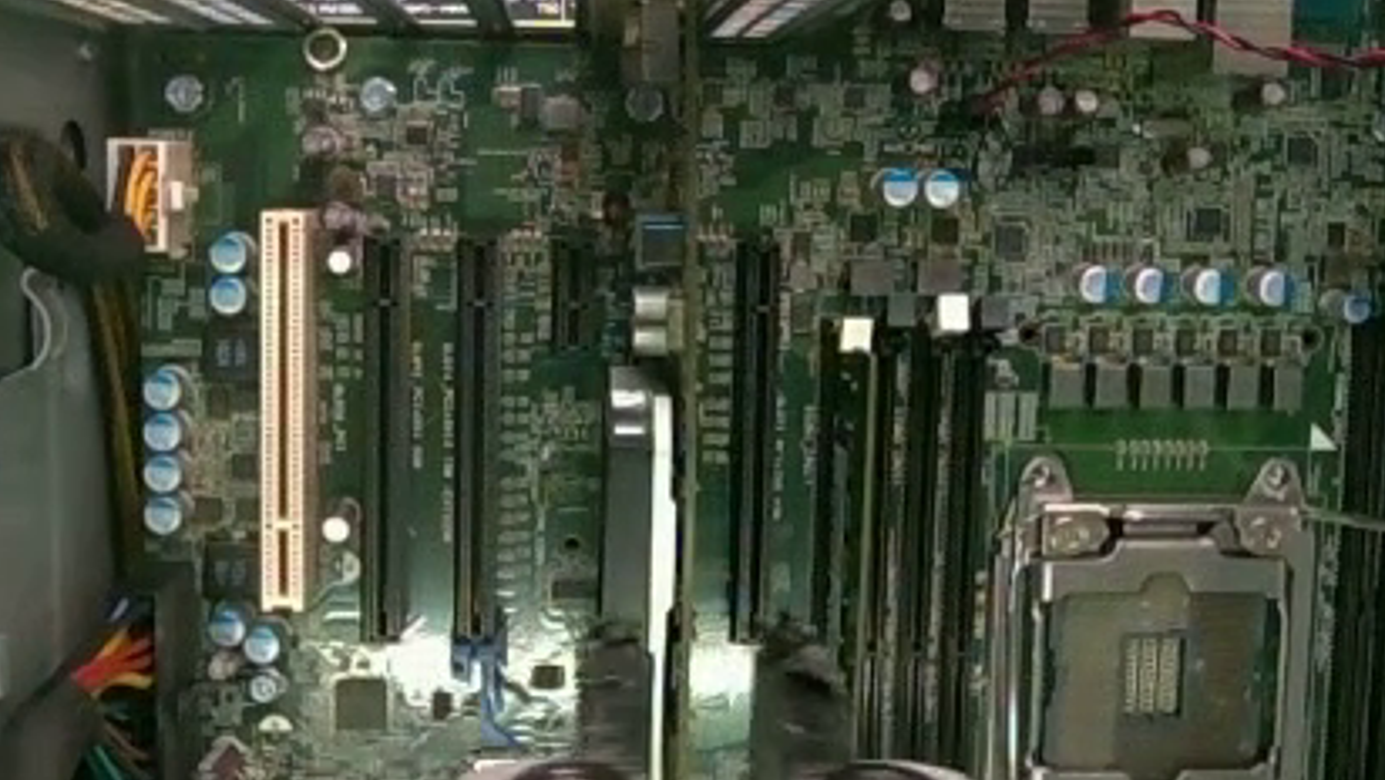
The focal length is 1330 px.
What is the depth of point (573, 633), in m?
0.30
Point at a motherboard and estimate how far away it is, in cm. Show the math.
Location: (885, 364)
Edge pixels: (184, 558), (1345, 482)
Apparent size = √((1345 - 184)² + (558 - 482)²) = 1163 px
True size ≈ 26.6 cm
Depth = focal length · true size / apparent size = 1330 · 26.6 / 1163 = 30.4 cm
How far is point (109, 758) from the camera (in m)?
0.26
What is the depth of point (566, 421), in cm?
29.7
